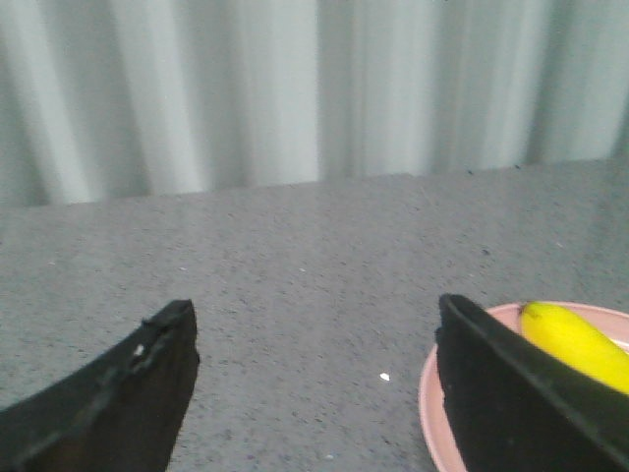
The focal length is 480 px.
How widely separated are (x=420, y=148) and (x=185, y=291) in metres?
0.38

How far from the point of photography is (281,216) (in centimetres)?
56.5

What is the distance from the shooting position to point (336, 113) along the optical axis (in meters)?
0.63

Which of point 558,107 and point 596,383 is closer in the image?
point 596,383

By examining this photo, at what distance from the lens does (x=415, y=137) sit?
0.65 meters

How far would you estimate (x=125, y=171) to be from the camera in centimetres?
64.5

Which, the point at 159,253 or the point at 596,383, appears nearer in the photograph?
the point at 596,383

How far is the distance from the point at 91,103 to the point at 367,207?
36.0cm

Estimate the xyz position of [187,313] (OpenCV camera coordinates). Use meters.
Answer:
(-0.027, 0.020, 0.103)

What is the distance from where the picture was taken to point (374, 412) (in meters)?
0.32

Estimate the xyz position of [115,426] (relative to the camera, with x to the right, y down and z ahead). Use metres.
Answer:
(-0.029, 0.030, 0.070)

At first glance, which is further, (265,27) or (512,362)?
(265,27)

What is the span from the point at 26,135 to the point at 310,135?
0.36m

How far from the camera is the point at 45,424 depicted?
61mm

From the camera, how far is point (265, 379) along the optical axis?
0.35m

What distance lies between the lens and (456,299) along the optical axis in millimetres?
112

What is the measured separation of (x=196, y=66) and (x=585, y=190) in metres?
0.50

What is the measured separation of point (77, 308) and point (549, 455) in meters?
0.44

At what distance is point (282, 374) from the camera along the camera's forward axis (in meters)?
0.35

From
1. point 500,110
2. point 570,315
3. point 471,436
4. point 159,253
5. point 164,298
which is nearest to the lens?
point 471,436

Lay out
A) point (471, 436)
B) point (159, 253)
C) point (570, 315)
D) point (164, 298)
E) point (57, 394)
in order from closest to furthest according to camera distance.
point (57, 394), point (471, 436), point (570, 315), point (164, 298), point (159, 253)

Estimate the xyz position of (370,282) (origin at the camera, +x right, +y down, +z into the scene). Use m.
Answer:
(0.050, 0.061, 0.446)

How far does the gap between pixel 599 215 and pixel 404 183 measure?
221 millimetres
